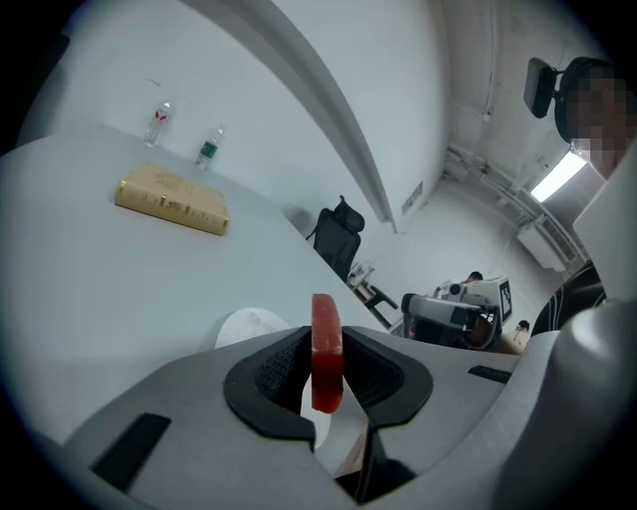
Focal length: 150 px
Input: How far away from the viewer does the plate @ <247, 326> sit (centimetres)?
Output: 16.3 cm from the camera.
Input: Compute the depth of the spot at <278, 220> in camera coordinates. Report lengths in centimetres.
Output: It's 66.6 cm away.
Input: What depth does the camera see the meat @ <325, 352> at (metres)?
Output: The meat @ <325, 352> sits about 0.073 m away.
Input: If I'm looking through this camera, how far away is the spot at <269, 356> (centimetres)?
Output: I'd say 6.1 cm.
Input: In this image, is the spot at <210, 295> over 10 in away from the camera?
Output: nope
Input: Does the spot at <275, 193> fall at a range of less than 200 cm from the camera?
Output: yep
